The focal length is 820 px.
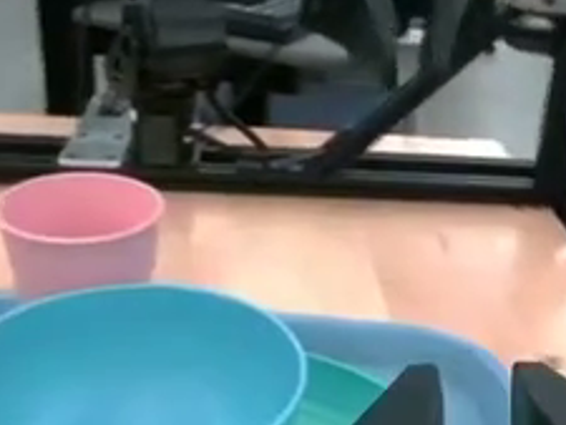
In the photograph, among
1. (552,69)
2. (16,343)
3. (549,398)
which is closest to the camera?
(549,398)

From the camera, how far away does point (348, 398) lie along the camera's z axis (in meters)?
0.41

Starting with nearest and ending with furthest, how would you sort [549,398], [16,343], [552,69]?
[549,398] → [16,343] → [552,69]

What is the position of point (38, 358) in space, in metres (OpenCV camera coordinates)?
(-0.111, 0.068, 0.392)

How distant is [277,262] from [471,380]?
208mm

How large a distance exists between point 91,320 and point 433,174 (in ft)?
1.48

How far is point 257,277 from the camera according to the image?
612mm

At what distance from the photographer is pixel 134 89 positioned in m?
0.72

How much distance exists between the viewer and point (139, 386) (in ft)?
1.34

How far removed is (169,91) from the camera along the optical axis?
0.74m

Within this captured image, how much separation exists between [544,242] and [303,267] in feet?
0.73

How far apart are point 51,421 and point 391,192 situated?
43.5 centimetres

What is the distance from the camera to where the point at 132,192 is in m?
0.46

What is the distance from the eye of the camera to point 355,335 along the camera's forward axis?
1.711 ft

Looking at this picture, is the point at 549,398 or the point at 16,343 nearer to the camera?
the point at 549,398

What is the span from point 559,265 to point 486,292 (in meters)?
0.09

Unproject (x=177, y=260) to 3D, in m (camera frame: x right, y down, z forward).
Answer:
(-0.077, 0.037, 0.630)

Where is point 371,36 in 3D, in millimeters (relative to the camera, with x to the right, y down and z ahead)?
(36, -70, 325)

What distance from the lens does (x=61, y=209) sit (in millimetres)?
478

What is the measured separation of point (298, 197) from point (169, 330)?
0.36m

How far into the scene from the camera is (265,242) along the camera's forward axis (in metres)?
0.66
